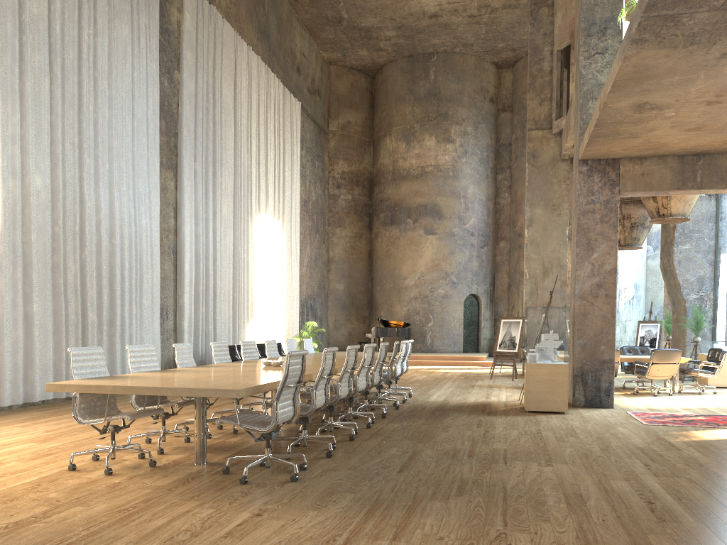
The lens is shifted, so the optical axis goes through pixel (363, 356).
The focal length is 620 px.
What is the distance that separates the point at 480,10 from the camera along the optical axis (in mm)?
20228

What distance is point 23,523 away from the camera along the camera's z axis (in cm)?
378

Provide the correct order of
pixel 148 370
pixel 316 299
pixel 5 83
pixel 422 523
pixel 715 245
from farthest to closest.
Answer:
pixel 316 299
pixel 715 245
pixel 5 83
pixel 148 370
pixel 422 523

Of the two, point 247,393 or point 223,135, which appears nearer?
point 247,393

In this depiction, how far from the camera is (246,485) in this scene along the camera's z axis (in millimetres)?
4737

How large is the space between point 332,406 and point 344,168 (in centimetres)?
1967

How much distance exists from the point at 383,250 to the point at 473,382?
1140 centimetres

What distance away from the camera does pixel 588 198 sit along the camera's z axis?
966 centimetres

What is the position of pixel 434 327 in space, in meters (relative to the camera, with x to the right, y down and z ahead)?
(2.71, -1.11, 23.69)

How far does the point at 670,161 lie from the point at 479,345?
50.0ft

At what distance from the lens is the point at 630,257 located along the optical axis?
74.3ft

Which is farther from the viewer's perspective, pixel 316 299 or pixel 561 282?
pixel 316 299

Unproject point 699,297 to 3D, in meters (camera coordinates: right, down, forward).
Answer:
(8.21, -1.45, 15.24)

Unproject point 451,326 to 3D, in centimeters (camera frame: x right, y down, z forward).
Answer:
(336, -117, 2372)

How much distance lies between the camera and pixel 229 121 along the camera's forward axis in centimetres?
1545

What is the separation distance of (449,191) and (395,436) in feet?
59.7

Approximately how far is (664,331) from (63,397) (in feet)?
56.4

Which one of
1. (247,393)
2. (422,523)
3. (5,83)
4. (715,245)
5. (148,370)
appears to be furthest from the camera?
(715,245)

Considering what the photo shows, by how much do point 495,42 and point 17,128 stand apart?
18555 mm

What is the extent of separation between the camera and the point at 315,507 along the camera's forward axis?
4.18 metres

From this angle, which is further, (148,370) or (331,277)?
(331,277)

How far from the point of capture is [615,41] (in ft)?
31.1

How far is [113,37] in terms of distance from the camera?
10873mm
